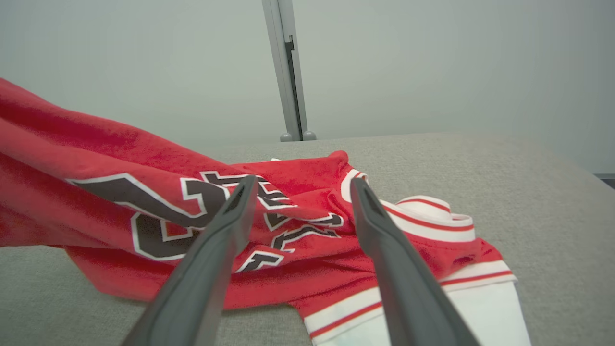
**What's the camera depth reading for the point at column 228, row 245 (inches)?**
3.0 inches

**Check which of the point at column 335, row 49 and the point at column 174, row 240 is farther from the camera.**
the point at column 335, row 49

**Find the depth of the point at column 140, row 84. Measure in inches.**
27.1 inches

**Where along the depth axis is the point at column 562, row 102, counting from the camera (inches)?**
22.3 inches

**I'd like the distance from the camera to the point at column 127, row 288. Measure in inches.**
6.9 inches

